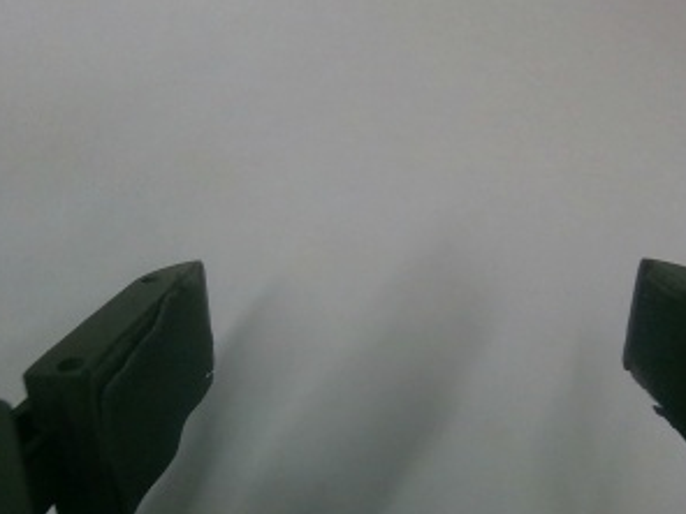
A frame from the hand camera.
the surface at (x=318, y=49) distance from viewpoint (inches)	6.5
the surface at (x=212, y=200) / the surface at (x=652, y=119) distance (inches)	6.2
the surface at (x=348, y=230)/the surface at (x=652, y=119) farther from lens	surface at (x=652, y=119)
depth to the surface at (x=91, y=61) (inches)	5.8
